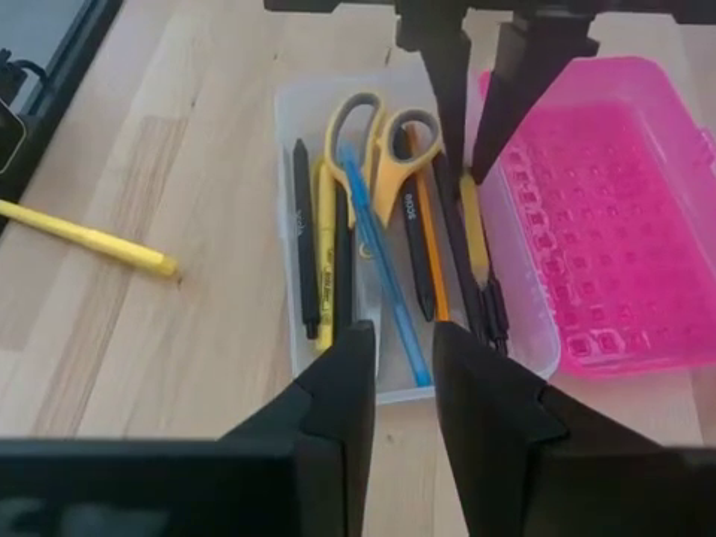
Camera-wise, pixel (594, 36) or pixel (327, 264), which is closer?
pixel (327, 264)
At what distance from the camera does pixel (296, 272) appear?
~28.4 centimetres
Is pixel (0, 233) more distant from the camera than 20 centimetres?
yep
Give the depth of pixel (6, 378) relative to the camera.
~26.2 centimetres
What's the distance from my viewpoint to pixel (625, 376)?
~26.8 centimetres
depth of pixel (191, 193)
~31.9 centimetres
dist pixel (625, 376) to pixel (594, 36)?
~28.5 centimetres
